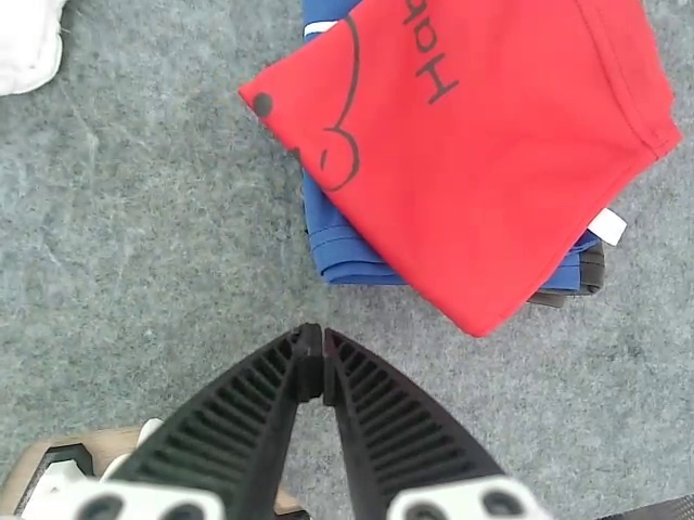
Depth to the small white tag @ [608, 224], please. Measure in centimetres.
The depth is 23.0 centimetres.
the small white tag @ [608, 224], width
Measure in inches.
0.6 inches wide.
